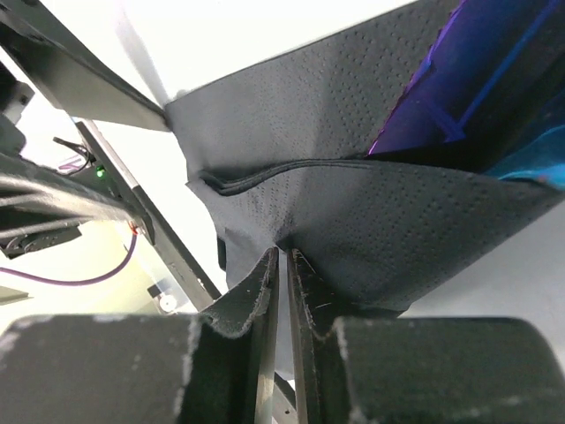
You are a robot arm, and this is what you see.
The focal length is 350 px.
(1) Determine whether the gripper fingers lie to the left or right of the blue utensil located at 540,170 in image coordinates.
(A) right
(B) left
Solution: (B)
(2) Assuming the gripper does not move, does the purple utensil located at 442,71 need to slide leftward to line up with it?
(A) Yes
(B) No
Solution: (A)
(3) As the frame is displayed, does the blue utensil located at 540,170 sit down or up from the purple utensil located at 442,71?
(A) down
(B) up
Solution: (A)
